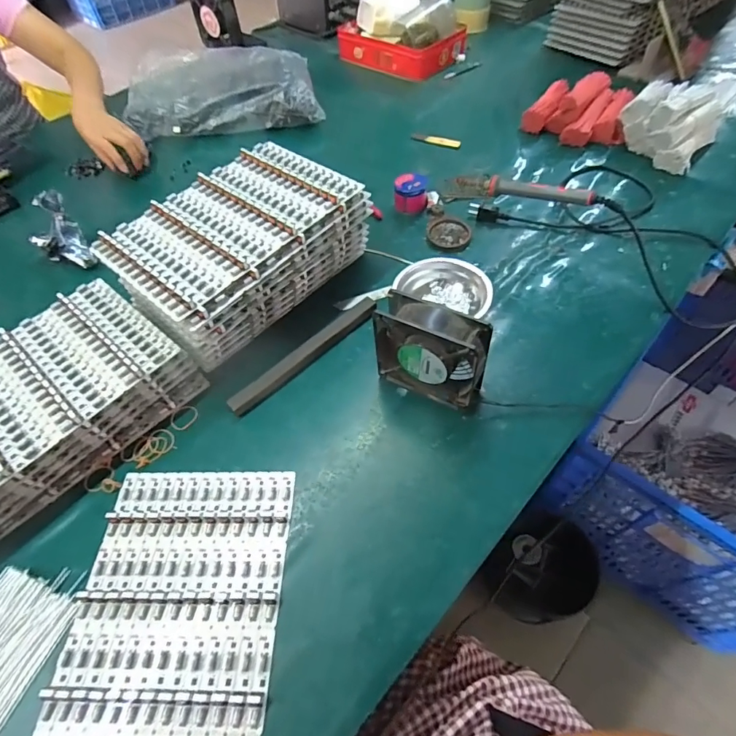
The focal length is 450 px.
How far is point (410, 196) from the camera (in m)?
0.71
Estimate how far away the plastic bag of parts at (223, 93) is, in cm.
91.6
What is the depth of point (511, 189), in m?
0.59
